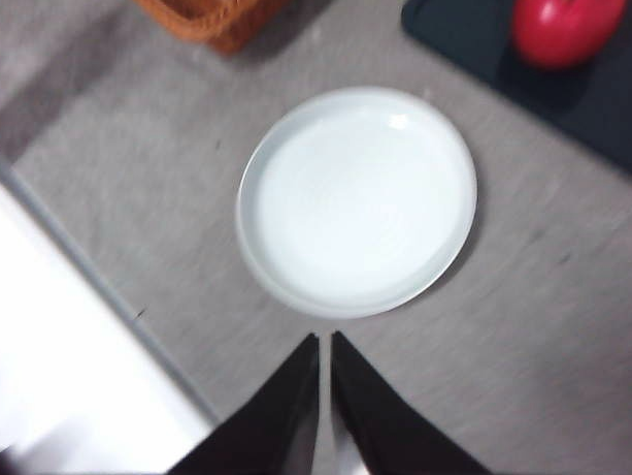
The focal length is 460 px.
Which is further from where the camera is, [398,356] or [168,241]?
[168,241]

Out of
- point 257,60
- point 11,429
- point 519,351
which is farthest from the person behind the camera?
point 257,60

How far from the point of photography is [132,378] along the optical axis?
37.2 cm

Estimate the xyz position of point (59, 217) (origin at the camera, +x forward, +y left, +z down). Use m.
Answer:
(0.437, 0.238, -0.019)

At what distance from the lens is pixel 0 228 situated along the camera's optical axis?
449 millimetres

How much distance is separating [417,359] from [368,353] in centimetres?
3.5

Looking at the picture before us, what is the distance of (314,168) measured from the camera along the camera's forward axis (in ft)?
1.287

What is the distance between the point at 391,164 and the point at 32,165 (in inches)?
13.86

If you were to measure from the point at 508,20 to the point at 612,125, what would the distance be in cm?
12.7

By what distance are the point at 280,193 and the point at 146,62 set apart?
0.217m

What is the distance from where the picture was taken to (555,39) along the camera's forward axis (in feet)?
1.087

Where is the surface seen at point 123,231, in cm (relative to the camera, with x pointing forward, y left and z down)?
(41.8, 17.1, -0.5)

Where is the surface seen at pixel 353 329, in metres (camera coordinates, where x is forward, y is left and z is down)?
(0.347, -0.028, 0.069)

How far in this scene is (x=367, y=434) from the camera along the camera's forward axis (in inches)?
2.97

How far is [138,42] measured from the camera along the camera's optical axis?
486 mm

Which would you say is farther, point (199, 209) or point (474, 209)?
point (199, 209)

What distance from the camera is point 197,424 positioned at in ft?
1.148

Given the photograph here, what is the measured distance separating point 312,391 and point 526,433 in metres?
0.262

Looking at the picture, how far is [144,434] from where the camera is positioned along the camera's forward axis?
0.356 metres

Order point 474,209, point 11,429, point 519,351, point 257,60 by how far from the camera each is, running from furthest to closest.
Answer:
point 257,60 → point 11,429 → point 474,209 → point 519,351

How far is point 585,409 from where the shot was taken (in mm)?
300

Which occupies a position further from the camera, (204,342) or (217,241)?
(217,241)

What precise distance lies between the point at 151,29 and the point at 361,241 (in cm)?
32.6
